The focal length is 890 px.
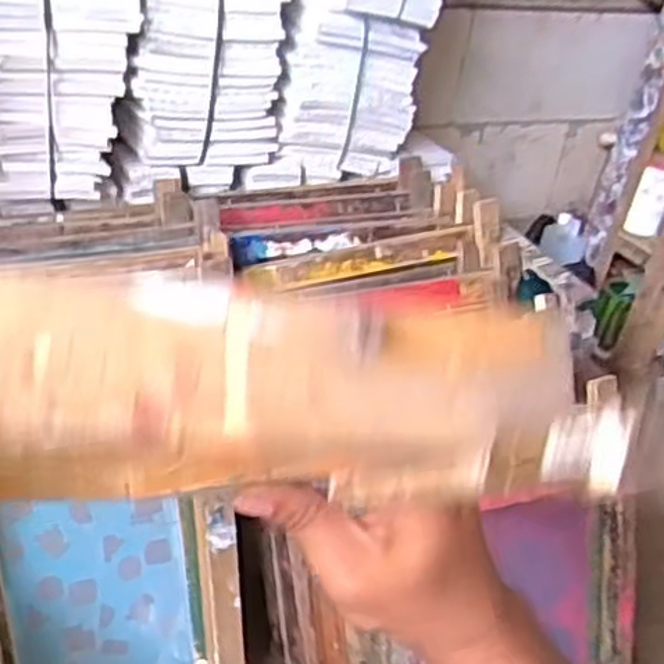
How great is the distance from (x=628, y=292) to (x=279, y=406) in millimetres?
1710

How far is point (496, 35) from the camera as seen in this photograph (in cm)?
157.8

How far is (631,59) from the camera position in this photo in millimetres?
1654

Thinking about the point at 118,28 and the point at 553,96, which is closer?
the point at 118,28

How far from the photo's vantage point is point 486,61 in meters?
1.606

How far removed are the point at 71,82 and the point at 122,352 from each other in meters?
0.944

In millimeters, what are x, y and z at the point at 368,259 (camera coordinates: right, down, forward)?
(43, -87, 1136)

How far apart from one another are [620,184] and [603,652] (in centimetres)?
95.3

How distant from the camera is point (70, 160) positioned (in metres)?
1.087

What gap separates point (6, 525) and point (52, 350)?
77.9cm

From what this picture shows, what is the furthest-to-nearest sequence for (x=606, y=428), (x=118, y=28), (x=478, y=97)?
(x=478, y=97)
(x=118, y=28)
(x=606, y=428)

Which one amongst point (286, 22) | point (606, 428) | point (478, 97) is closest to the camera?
point (606, 428)

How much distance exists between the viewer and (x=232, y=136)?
1.197 m

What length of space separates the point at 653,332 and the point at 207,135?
1030mm

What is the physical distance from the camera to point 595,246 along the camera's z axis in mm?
1770

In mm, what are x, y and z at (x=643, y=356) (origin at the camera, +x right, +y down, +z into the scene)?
(607, 55, 1819)

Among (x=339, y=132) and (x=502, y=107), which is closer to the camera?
(x=339, y=132)

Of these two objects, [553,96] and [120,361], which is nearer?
[120,361]

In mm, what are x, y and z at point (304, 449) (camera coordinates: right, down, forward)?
(-6, 27, 203)

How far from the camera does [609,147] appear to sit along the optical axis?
171.8 cm

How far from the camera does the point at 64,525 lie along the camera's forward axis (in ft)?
3.015

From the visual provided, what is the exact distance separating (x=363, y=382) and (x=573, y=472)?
52 mm

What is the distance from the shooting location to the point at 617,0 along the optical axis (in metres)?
1.624
